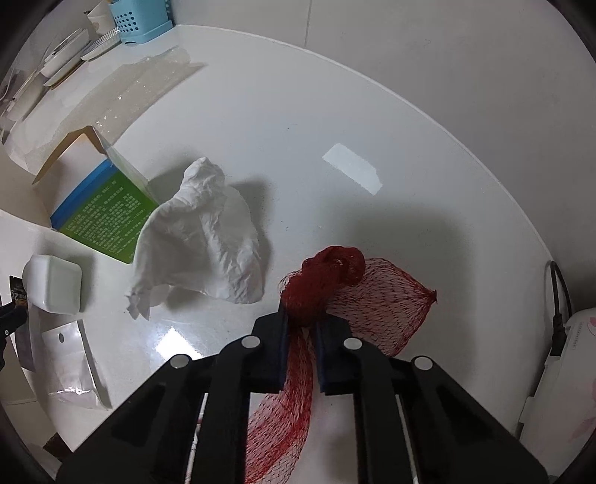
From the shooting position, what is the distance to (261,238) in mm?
137

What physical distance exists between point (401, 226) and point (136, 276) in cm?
15.4

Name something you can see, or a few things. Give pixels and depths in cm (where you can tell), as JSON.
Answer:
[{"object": "red mesh net", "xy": [335, 268]}, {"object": "green box", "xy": [104, 220]}, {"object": "white appliance", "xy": [570, 372]}, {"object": "crumpled white tissue", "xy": [201, 238], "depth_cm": 9.3}, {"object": "blue basket", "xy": [145, 22]}]

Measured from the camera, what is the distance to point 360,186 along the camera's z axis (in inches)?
6.05

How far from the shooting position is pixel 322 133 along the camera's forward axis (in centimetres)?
16.4

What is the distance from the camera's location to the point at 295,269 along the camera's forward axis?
0.440ft

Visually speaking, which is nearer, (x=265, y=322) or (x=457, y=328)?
(x=265, y=322)

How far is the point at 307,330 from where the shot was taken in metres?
0.10

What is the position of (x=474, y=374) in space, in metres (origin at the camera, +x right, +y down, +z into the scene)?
(0.136, 0.105, 0.122)

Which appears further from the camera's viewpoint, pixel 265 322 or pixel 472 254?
pixel 472 254

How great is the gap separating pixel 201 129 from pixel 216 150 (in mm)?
30

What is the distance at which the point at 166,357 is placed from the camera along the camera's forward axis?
0.11m

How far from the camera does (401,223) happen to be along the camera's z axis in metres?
0.15

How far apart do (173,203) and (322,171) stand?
4.15 inches

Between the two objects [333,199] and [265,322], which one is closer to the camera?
[265,322]

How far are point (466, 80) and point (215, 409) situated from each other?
0.849ft

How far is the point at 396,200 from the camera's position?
0.15 metres

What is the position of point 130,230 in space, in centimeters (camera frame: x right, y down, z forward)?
(-9.9, -0.7, 10.4)
